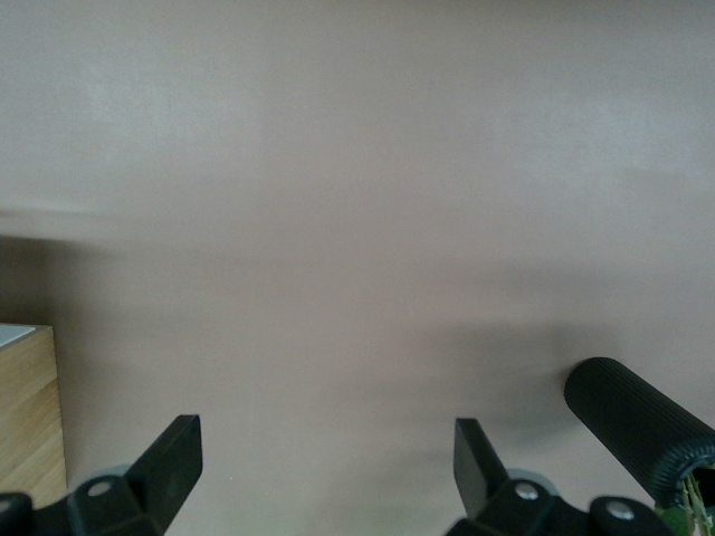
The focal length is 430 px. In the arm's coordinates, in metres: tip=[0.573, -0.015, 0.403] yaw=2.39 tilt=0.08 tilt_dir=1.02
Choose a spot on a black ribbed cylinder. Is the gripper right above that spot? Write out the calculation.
Black ribbed cylinder: pixel (656, 440)
Spot straight below the gripper: (343, 255)
Offset right in the picture ≈ 0.320 m
Offset up in the picture ≈ -0.173 m
Picture right, in the arm's axes = (cos(yaw), sin(yaw)) = (cos(2.39), sin(2.39)) = (-0.731, 0.683)
Picture up, in the arm's axes = (-sin(yaw), cos(yaw)) = (-0.683, -0.731)
Move = offset right · picture right + offset up · picture up = 0.320 · (-0.731, 0.683) + (-0.173) · (-0.683, -0.731) = (-0.116, 0.345) m
New position = tip + move = (0.573, -0.015) + (-0.116, 0.345) = (0.457, 0.330) m
Length of the move = √((-0.116)² + 0.345²) = 0.364 m
Lined up (within 0.02 m)? 0.364 ≥ 0.02, so no
